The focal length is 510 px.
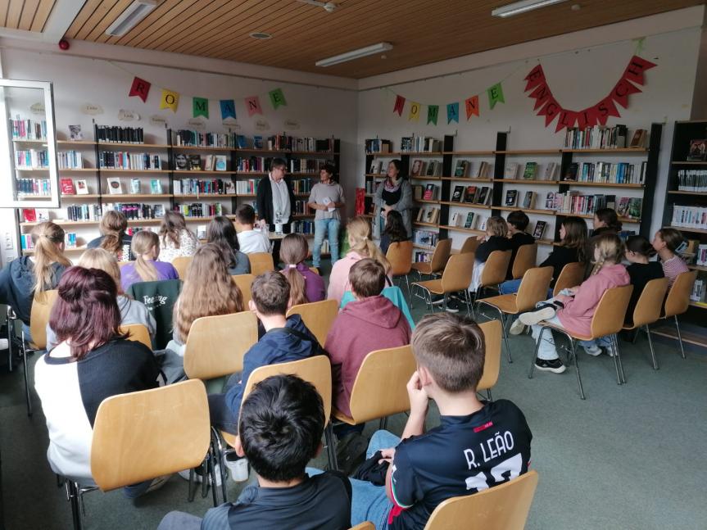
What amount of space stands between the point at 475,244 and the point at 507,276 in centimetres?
102

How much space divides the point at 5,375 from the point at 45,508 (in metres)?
2.02

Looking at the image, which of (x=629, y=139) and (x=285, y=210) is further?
(x=285, y=210)

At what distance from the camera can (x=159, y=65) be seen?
7.68m

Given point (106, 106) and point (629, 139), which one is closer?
point (629, 139)

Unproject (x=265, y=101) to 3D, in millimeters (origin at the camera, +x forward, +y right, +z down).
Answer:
(8797, -1520, -2841)

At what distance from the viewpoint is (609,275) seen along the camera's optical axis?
13.0 feet

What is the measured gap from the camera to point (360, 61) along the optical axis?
8.11m

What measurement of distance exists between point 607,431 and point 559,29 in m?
4.89

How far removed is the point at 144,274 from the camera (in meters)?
3.62

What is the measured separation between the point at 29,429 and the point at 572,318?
12.8 ft

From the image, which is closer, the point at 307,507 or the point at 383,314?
the point at 307,507

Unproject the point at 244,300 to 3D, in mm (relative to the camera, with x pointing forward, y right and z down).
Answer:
(3902, -838, 271)

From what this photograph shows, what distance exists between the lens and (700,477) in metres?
2.86

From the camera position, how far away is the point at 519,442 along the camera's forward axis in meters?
1.48

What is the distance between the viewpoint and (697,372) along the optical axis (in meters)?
4.39

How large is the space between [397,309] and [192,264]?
1.21 meters

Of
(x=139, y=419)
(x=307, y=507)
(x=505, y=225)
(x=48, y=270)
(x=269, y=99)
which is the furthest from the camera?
(x=269, y=99)

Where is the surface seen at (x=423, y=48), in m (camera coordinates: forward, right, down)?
(7.16, 0.99, -3.05)

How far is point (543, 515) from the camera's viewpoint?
8.18ft

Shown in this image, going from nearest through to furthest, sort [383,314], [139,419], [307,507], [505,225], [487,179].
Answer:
[307,507] → [139,419] → [383,314] → [505,225] → [487,179]

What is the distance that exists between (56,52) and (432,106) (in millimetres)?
5519

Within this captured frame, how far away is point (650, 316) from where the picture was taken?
4.16 meters
